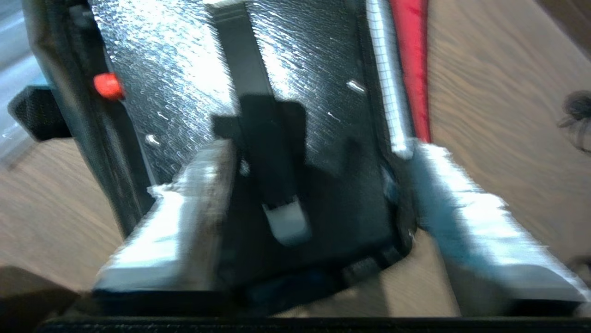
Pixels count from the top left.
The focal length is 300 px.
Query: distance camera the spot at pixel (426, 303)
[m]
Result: 0.450 metres.
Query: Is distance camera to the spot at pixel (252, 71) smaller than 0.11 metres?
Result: No.
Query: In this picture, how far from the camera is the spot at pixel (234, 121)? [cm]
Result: 19.0 centimetres.
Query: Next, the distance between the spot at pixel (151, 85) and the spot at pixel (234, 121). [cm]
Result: 5.6 centimetres.
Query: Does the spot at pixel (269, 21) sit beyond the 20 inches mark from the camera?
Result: No.
